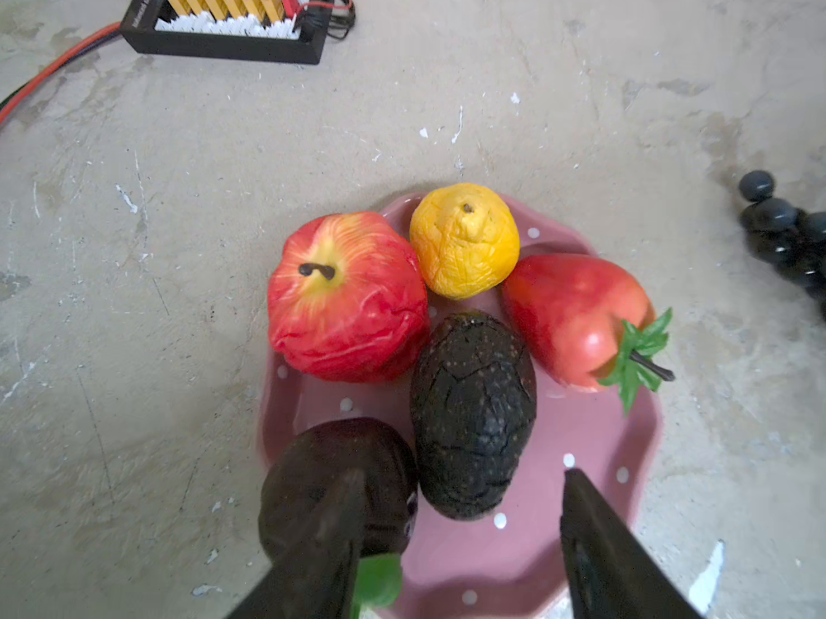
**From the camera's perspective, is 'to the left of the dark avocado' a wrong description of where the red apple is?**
No.

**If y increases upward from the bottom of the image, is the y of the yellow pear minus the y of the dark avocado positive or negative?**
Positive.

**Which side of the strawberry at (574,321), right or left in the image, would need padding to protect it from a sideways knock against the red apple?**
Left.

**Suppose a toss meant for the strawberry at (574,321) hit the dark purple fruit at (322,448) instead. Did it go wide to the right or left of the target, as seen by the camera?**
Left.

